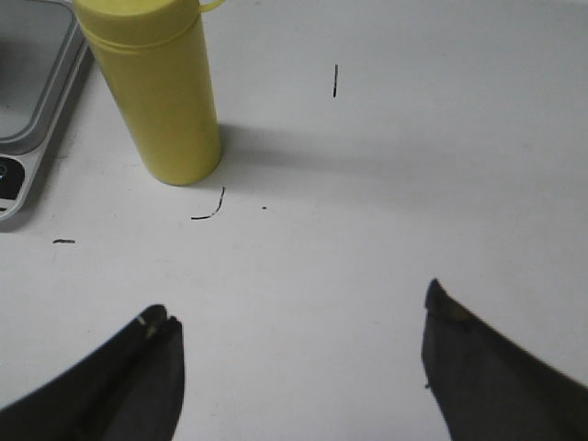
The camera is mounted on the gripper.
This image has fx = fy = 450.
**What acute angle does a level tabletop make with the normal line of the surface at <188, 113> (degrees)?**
About 2 deg.

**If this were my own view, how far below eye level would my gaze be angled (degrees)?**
About 65 deg.

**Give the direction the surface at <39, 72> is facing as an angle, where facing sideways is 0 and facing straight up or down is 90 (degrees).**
About 87 deg.

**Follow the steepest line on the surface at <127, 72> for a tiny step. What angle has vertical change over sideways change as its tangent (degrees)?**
About 90 deg.

